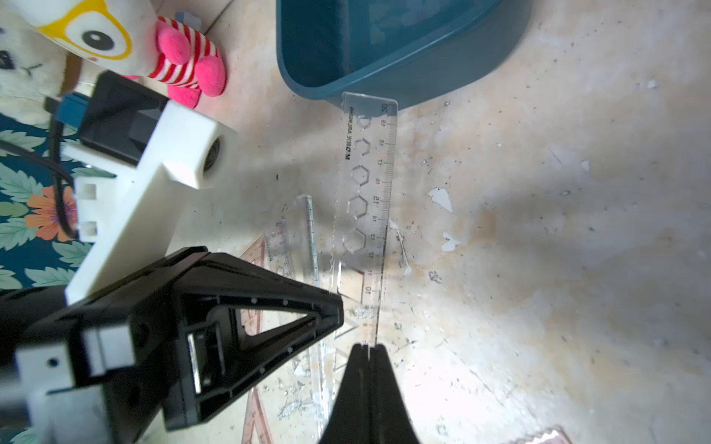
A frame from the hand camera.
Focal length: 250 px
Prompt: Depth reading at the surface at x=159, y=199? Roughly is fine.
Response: 4 inches.

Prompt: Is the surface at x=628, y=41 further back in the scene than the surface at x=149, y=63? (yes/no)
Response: No.

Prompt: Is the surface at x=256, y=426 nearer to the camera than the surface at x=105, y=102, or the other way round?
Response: The surface at x=105, y=102.

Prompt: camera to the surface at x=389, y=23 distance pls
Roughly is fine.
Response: 8 inches.

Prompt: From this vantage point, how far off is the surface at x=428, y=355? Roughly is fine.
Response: 7 inches.

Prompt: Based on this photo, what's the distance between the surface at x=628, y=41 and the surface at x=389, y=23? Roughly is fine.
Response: 6 inches.

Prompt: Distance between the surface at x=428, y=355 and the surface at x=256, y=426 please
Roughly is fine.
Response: 8 inches.

